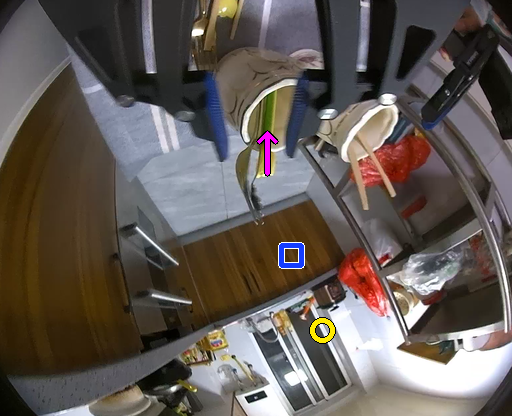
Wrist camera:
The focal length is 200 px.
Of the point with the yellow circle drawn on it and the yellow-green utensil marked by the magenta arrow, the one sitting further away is the point with the yellow circle drawn on it.
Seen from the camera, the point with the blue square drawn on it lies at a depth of 1.57 m.
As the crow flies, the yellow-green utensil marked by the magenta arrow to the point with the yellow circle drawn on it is 2.33 m.
